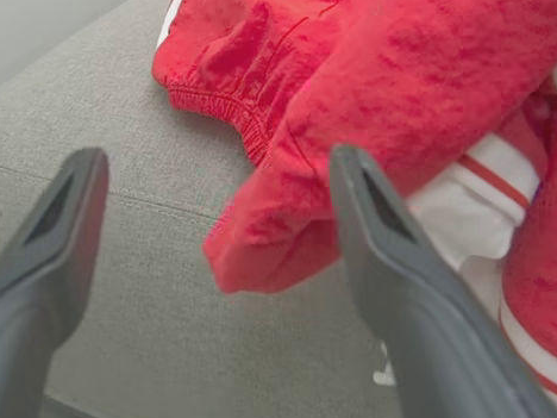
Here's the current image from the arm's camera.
Prompt: The point at (x=481, y=166) is how far from the camera?
A: 0.248 metres
B: 0.177 metres
C: 0.347 metres
Response: B: 0.177 metres

Prompt: how about the point at (x=5, y=384), is it farther than 0.029 metres from the camera
A: No
B: Yes
Response: B: Yes

Prompt: Compute the depth of the point at (x=467, y=261) in camera coordinates.
A: 0.972 metres
B: 0.205 metres
C: 2.117 metres
D: 0.446 metres
Response: B: 0.205 metres

Prompt: Now determine: the point at (x=480, y=241) or the point at (x=146, y=390), which is farther from the camera?
A: the point at (x=480, y=241)
B: the point at (x=146, y=390)
Response: B: the point at (x=146, y=390)

Prompt: The point at (x=218, y=33) — depth?
A: 0.384 metres
B: 0.740 metres
C: 0.199 metres
D: 1.428 metres
Response: A: 0.384 metres

Prompt: How far is the point at (x=546, y=13) away from the point at (x=480, y=241)?
A: 0.070 metres
B: 0.139 metres
Response: A: 0.070 metres

Prompt: what is distance of the point at (x=546, y=13) to the camera
A: 0.154 metres
B: 0.094 metres
Response: A: 0.154 metres

